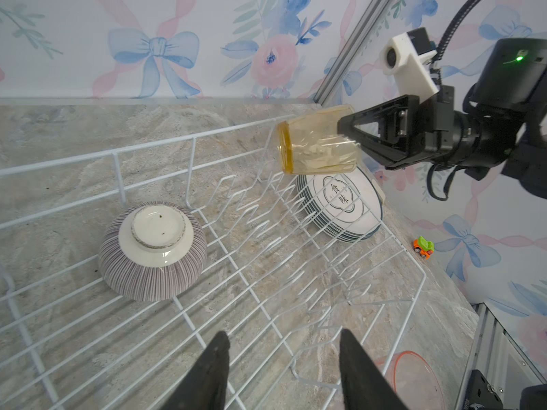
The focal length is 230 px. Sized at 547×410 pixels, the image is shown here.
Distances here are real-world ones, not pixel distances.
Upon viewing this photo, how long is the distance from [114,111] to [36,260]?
0.782ft

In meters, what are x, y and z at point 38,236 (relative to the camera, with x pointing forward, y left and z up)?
(0.265, 0.257, -0.032)

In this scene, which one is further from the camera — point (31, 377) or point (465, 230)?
point (465, 230)

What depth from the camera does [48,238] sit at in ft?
0.880

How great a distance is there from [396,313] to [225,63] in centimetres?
59.0

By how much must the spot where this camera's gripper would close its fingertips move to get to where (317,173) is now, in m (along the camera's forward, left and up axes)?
(0.195, -0.052, 0.090)

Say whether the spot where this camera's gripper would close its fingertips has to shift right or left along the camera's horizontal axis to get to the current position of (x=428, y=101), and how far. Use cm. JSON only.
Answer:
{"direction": "right", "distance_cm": 16.1}

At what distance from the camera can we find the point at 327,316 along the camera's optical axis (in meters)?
0.363

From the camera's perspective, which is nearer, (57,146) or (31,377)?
(31,377)

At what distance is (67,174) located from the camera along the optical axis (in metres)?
0.310

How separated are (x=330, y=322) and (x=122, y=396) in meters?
0.273

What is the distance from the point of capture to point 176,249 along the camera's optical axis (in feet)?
0.808

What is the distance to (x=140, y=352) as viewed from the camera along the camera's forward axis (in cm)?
24.9

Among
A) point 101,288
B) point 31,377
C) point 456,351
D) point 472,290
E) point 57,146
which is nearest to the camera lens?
point 31,377

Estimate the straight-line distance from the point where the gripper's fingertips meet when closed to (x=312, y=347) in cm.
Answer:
28.1

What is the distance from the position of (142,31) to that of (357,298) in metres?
0.547

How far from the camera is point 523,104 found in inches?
9.07

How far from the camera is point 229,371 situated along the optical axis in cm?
27.2

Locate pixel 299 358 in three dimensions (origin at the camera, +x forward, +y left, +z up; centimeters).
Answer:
(31.4, -3.7, -19.9)

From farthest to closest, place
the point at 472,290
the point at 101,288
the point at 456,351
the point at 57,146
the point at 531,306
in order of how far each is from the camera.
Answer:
the point at 472,290
the point at 531,306
the point at 456,351
the point at 57,146
the point at 101,288

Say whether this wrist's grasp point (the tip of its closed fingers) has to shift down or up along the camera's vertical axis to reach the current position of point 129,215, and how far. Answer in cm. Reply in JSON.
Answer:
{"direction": "up", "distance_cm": 4.3}

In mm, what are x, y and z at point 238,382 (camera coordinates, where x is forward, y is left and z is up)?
(270, 41, -197)

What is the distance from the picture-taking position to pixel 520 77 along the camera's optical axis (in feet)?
0.734

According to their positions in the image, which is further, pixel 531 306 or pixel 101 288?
pixel 531 306

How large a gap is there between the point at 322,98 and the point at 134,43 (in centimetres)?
54.1

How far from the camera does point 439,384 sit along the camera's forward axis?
1.285ft

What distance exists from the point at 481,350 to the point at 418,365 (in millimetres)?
223
